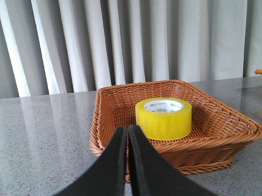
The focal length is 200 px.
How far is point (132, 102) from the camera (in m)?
0.559
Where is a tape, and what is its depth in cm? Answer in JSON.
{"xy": [164, 118], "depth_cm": 35.3}
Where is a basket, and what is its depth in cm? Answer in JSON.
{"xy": [241, 123], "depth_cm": 31.3}
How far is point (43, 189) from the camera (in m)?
0.286
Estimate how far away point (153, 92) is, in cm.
56.9
